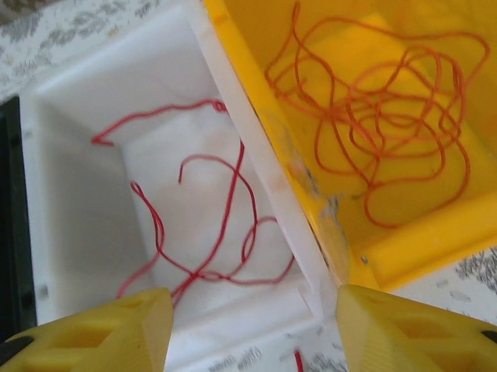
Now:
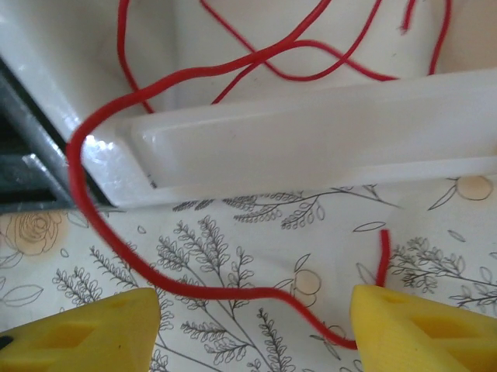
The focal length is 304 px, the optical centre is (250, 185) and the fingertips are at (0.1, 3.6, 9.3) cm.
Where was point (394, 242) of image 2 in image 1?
[305, 360]
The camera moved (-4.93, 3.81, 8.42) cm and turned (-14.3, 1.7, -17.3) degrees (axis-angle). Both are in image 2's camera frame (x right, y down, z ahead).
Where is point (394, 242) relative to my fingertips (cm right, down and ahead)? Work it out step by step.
Match in image 1: (305, 360)
Lens distortion: small
With the camera's turn undone = (305, 360) rotated by (14.3, -1.7, 17.3) degrees = (253, 277)
Shift in x = 253 - 394 = -141 px
Pixels from centre = 253 - 250 = 3 px
Depth = (focal length * move right - pixels from centre * move ahead) / shift = (304 * (-4.93) - 3 * 8.42) / (-141) = (-1498.72 - 25.26) / (-141) = -1523.98 / (-141) = 10.8 cm
Right of the camera = (x - centre x) * depth / focal length = (394 - 250) * 10.8 / 304 = 5.1 cm
Down from the camera = (y - centre y) * depth / focal length = (242 - 185) * 10.8 / 304 = 2.0 cm
Offset = (right, down, depth) - fingertips = (5.1, 2.0, 10.8) - (0.1, 3.6, 9.3) = (5.0, -1.6, 1.5) cm
Is that point where the fingertips would close? no
